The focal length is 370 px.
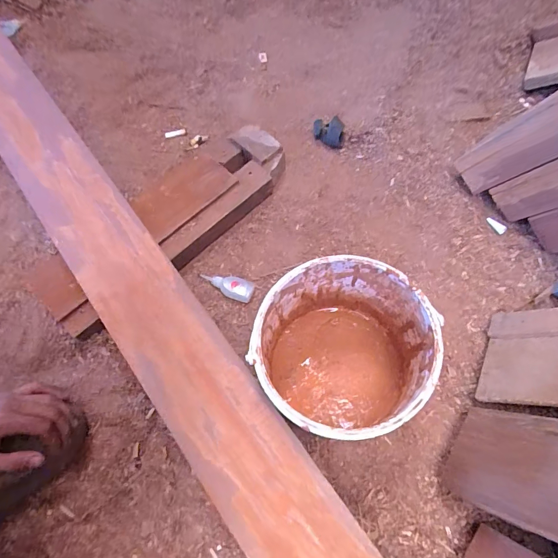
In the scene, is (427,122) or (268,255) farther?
(427,122)

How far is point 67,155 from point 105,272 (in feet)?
0.716

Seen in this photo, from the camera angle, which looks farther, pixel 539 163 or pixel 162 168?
pixel 162 168

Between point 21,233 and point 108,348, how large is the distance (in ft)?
0.922

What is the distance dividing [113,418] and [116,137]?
52.3 centimetres

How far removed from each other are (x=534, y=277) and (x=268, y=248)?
42.0 centimetres

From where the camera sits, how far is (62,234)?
509 millimetres

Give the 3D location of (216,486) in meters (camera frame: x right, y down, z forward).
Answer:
(-0.064, 0.215, 0.380)

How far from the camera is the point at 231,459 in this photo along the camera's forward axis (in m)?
0.386

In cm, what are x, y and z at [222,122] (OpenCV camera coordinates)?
(-11.3, -31.8, 79.0)

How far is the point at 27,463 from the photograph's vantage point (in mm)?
415

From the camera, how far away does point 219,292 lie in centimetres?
58.0

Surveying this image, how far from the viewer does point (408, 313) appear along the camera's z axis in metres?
0.412

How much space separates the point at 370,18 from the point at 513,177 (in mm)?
578

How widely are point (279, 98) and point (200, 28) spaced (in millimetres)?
305

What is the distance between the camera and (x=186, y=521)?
1.486 feet

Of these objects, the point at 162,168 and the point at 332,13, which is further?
the point at 332,13

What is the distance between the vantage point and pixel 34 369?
0.558 metres

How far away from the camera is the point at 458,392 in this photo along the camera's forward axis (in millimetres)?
498

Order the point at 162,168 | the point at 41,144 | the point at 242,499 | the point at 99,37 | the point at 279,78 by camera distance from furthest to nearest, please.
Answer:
the point at 99,37 > the point at 279,78 > the point at 162,168 > the point at 41,144 > the point at 242,499

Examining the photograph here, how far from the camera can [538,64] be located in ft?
2.375

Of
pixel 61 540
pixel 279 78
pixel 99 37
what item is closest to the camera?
pixel 61 540

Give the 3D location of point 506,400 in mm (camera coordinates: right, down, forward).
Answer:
(278, 149, 434)
